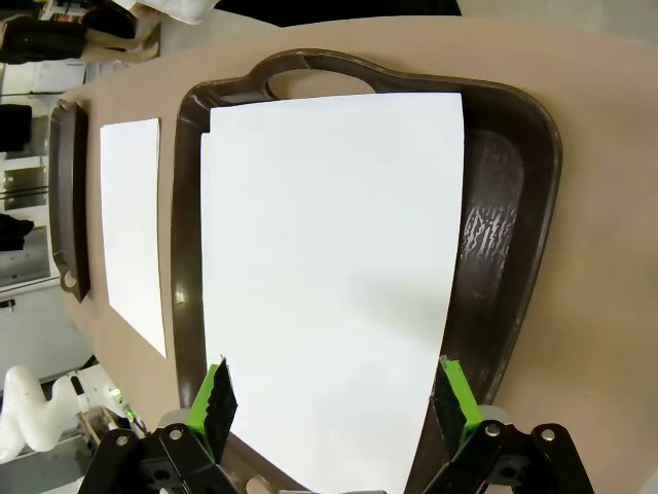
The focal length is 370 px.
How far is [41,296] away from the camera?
3579 millimetres

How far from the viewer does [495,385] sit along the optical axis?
6.27 inches

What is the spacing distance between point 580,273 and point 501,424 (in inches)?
4.06

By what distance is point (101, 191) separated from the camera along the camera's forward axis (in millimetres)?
512

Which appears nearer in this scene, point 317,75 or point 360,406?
point 317,75

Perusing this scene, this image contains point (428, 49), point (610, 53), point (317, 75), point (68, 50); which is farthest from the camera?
point (68, 50)

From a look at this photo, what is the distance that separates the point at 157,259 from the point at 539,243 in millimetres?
390

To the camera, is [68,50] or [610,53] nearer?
[610,53]

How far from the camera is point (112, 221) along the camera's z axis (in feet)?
1.597

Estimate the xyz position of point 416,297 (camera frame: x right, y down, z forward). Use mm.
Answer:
(46, 22, 198)

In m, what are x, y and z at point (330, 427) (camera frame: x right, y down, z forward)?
(-0.001, 0.127, 0.259)

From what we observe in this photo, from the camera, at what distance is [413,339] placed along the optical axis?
204mm

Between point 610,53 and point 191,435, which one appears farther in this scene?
point 610,53

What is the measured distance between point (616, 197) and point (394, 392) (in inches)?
6.61

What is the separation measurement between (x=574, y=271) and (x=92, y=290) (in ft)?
2.511

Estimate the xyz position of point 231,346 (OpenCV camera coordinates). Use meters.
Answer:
(-0.090, 0.079, 0.320)

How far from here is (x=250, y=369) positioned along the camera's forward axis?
1.015ft

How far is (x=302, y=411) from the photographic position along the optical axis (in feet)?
0.905

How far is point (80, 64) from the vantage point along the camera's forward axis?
289.0 cm

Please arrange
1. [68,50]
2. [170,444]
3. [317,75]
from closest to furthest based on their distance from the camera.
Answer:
[170,444] → [317,75] → [68,50]

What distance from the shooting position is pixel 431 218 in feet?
0.606

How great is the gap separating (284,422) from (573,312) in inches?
9.47

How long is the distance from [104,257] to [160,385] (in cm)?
23.5
